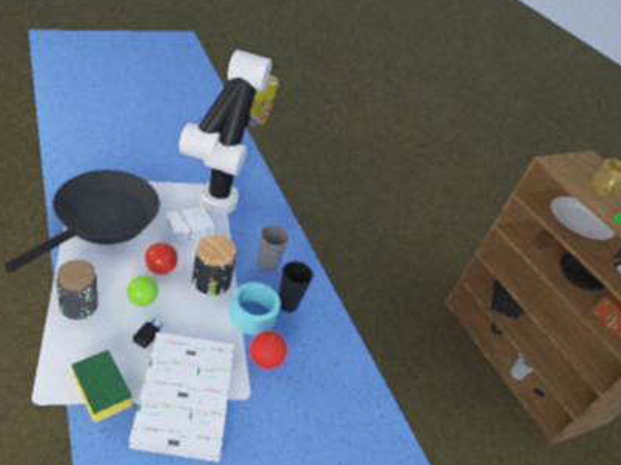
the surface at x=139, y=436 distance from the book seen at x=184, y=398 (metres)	0.10
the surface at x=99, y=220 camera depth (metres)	1.24
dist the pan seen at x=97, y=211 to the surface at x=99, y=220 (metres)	0.03
